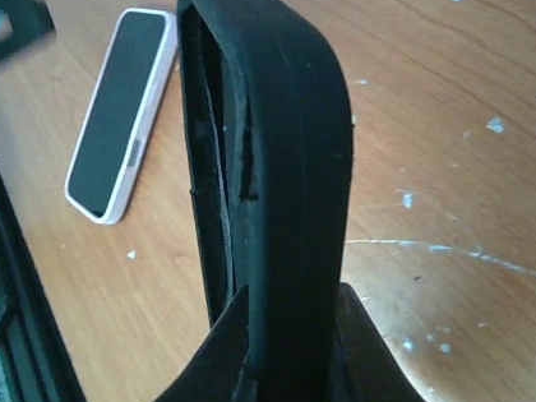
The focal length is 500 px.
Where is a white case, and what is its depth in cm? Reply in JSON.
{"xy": [157, 79], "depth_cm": 33.0}
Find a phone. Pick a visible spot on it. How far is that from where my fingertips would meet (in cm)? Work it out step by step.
Where the fingertips would meet: at (297, 301), depth ≈ 9.6 cm
Phone: at (141, 54), depth ≈ 34.6 cm
Ahead = object depth − fingertip depth = 34.6 − 9.6 = 25.0 cm
Right of the fingertips ≈ -10.4 cm
Down from the fingertips ≈ -8.6 cm
Total distance = √(ahead² + right² + down²) = √(25.0² + (-10.4)² + (-8.6)²) = 28.4 cm
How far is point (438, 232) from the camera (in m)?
0.20
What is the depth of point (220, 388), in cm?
6.0
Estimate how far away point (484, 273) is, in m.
0.18
